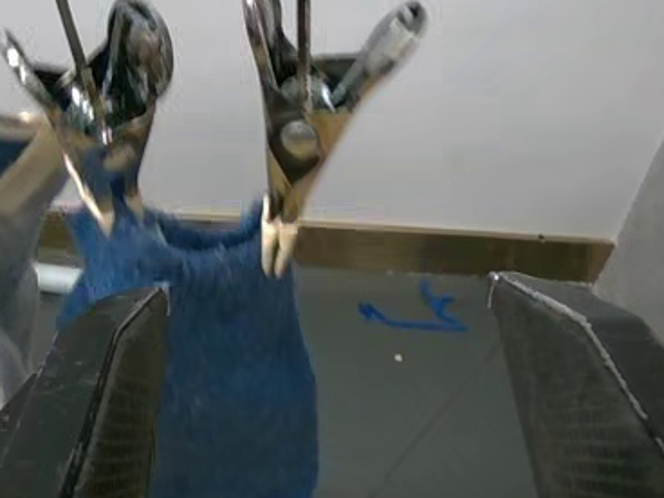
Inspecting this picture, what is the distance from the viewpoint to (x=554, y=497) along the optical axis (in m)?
0.085

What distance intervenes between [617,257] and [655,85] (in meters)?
0.284

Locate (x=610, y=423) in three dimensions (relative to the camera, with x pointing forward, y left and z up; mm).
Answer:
(74, -28, -17)

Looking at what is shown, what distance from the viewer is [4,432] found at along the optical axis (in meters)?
0.066

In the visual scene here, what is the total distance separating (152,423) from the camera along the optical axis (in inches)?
3.53

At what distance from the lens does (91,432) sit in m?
0.065

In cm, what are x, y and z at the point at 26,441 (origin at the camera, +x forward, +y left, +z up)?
(6.4, 2.8, -1.8)

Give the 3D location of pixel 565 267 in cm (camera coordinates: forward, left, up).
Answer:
(111.5, -35.6, -2.8)

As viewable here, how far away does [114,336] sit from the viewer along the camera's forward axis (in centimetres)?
7.8

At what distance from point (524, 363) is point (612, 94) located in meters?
0.866

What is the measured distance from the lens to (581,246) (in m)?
1.074

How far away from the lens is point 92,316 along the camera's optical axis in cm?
8.3

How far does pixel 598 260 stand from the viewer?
109.7 centimetres

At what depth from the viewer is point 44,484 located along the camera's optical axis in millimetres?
59

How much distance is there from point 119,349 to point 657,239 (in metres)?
0.989
